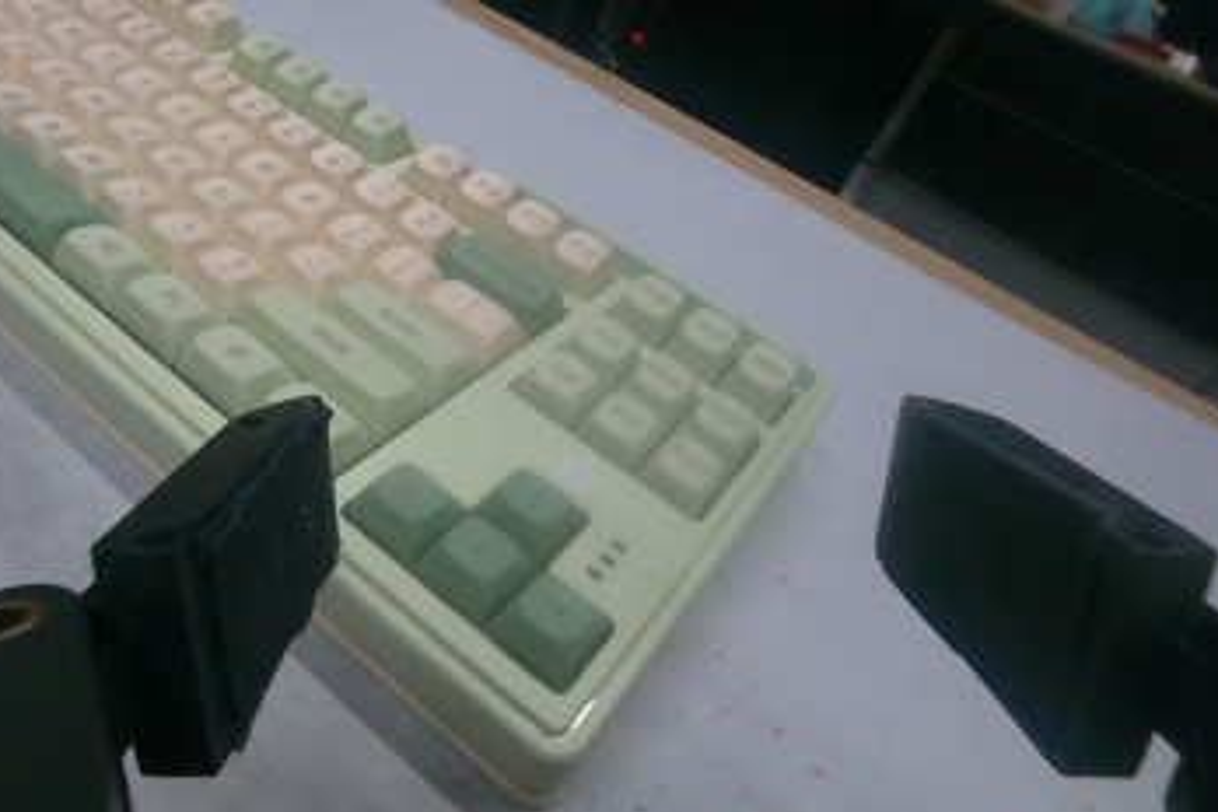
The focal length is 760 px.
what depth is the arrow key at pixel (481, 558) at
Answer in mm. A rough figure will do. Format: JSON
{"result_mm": 146}
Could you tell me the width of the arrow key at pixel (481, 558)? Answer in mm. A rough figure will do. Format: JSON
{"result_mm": 17}
